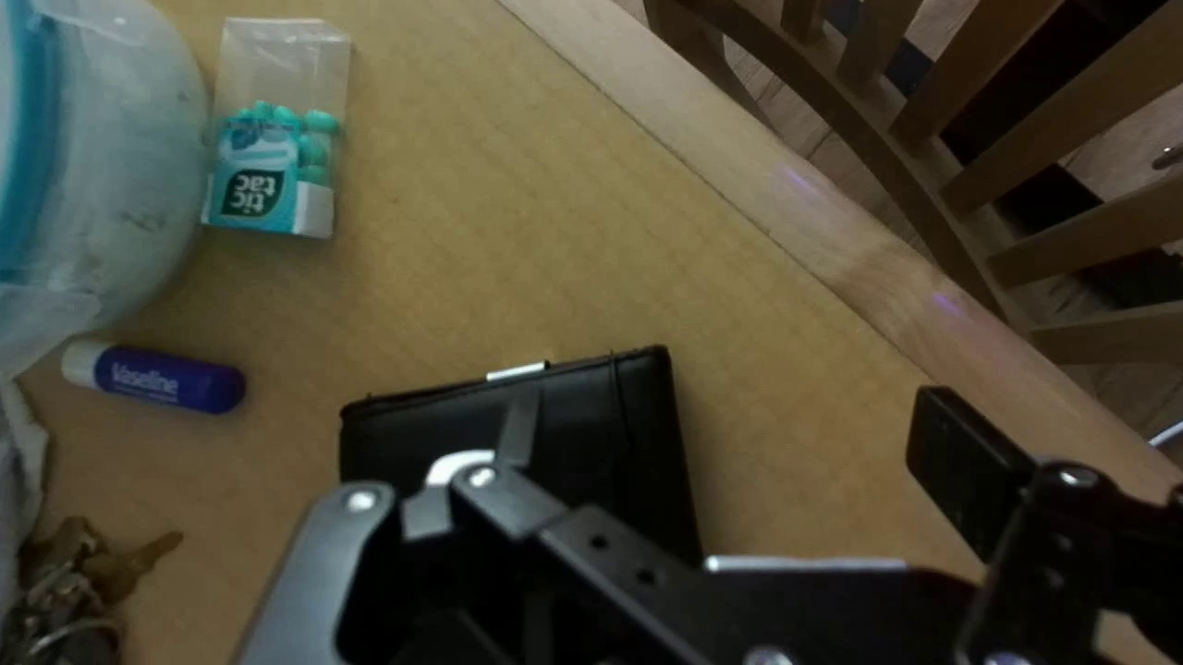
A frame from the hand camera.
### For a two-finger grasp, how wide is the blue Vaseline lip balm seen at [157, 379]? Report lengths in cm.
1.8 cm

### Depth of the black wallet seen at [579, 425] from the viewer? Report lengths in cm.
19.6 cm

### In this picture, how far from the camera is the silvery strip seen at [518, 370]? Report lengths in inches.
8.5 in

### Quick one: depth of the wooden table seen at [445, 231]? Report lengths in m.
0.230 m

